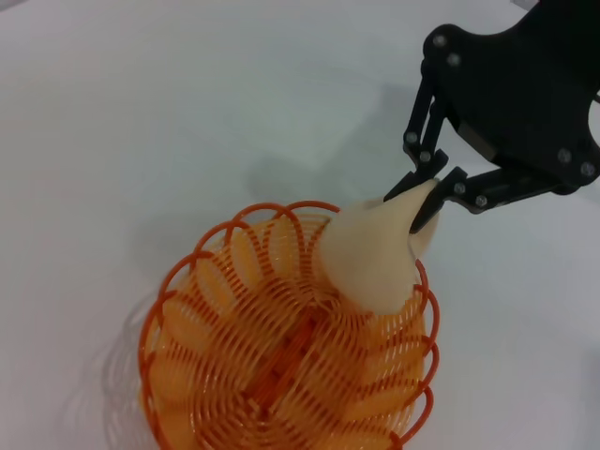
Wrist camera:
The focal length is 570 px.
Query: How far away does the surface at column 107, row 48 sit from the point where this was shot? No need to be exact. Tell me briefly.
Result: Depth: 44 cm.
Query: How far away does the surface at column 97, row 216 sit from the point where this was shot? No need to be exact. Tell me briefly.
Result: Depth: 34 cm.
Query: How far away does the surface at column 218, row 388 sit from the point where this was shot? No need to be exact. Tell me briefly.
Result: Depth: 28 cm.
